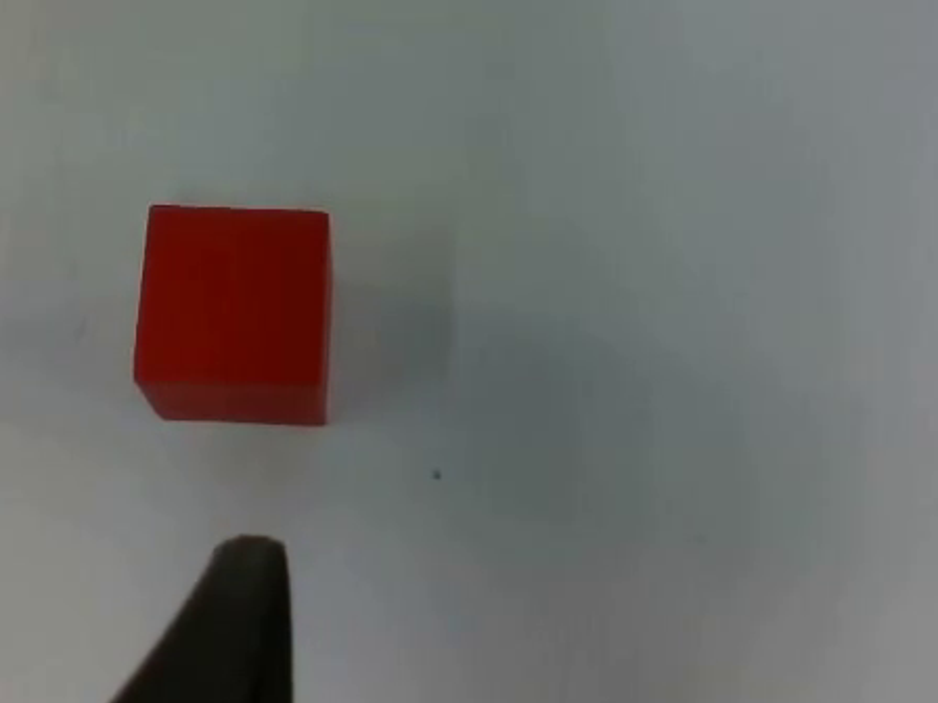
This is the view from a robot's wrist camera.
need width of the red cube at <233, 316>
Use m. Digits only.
0.049
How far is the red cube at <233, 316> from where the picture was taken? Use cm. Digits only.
32.3
